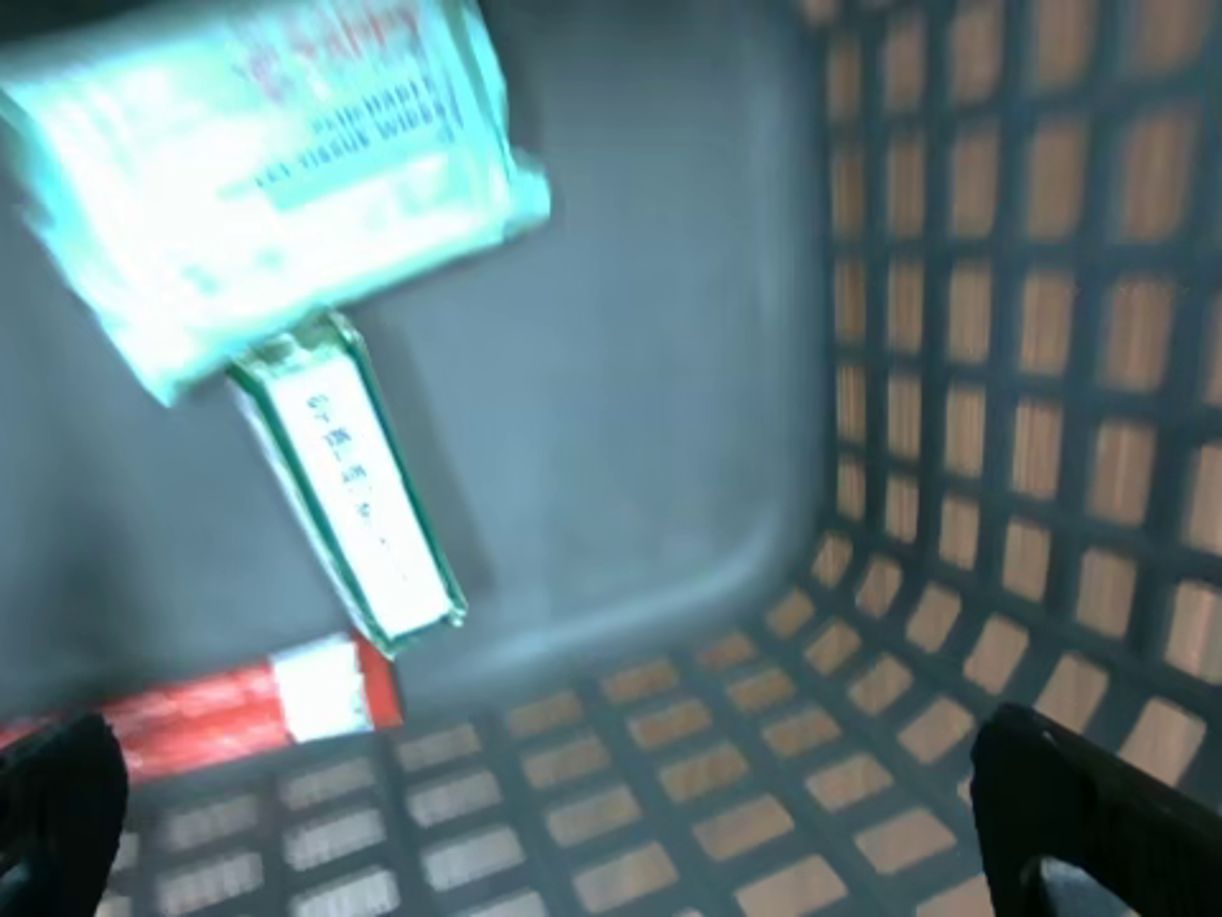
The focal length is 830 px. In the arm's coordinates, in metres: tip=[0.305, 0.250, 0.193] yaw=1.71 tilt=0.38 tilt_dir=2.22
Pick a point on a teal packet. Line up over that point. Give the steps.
Teal packet: pixel (309, 396)
Going straight down, the gripper lands at: (369, 430)
Error right in the picture ≈ -0.017 m
Error up in the picture ≈ 0.011 m
Picture right, in the arm's axes = (cos(yaw), sin(yaw)) = (cos(1.71), sin(1.71)) = (-0.139, 0.990)
Picture up, in the arm's axes = (-sin(yaw), cos(yaw)) = (-0.990, -0.139)
Move = error right × picture right + error up × picture up = -0.017 × (-0.139, 0.990) + 0.011 × (-0.990, -0.139) = (-0.009, -0.018) m
Goal = tip + move = (0.305, 0.250) + (-0.009, -0.018) = (0.296, 0.232) m
Distance to move = √((-0.009)² + (-0.018)²) = 0.02012 m
Lined up before moving (within 0.02 m)? 0.02012 ≥ 0.02, so no
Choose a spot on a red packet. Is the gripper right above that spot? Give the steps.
Red packet: pixel (309, 696)
Going straight down, the gripper lands at: (369, 430)
Error right in the picture ≈ -0.023 m
Error up in the picture ≈ -0.090 m
Picture right, in the arm's axes = (cos(yaw), sin(yaw)) = (cos(1.71), sin(1.71)) = (-0.139, 0.990)
Picture up, in the arm's axes = (-sin(yaw), cos(yaw)) = (-0.990, -0.139)
Move = error right × picture right + error up × picture up = -0.023 × (-0.139, 0.990) + (-0.090) × (-0.990, -0.139) = (0.092, -0.010) m
Goal = tip + move = (0.305, 0.250) + (0.092, -0.010) = (0.397, 0.240) m
Distance to move = √(0.092² + (-0.010)²) = 0.093 m
Lined up (within 0.02 m)? 0.093 ≥ 0.02, so no
